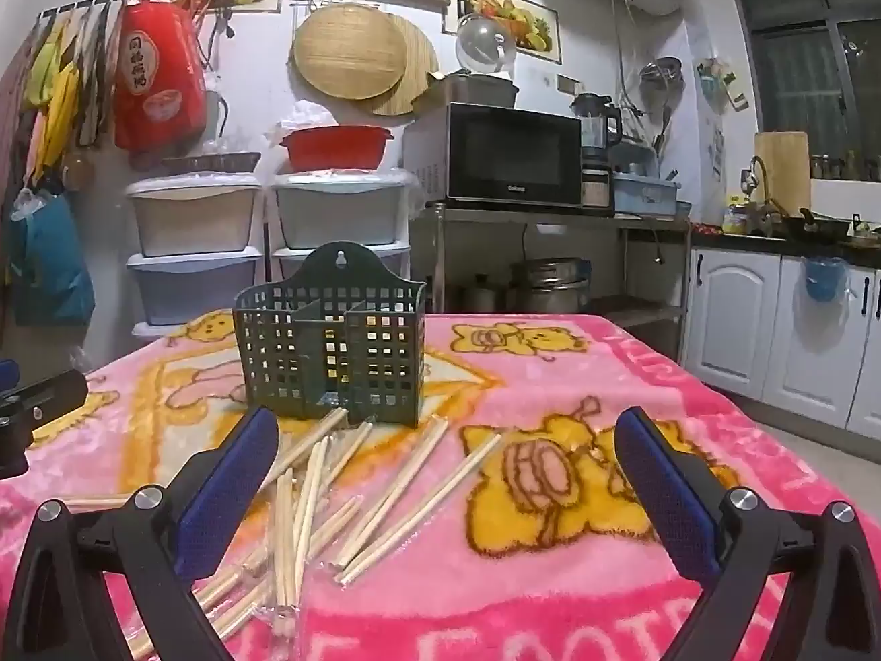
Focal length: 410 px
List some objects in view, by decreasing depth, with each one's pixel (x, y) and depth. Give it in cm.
plastic storage bin: [634, 194]; 139.8 cm
round wooden cutting board: [421, 58]; 125.9 cm
round wooden cutting board: [350, 51]; 114.0 cm
black microwave oven: [480, 156]; 102.1 cm
plastic storage bin: [394, 257]; 101.6 cm
red plastic basin: [340, 147]; 92.6 cm
plastic storage bin: [314, 211]; 89.8 cm
plastic storage bin: [178, 289]; 80.4 cm
plastic storage bin: [194, 213]; 79.0 cm
plastic storage bin: [145, 333]; 75.7 cm
dark green plastic basket: [345, 330]; 34.4 cm
wooden chopsticks: [389, 541]; 20.5 cm

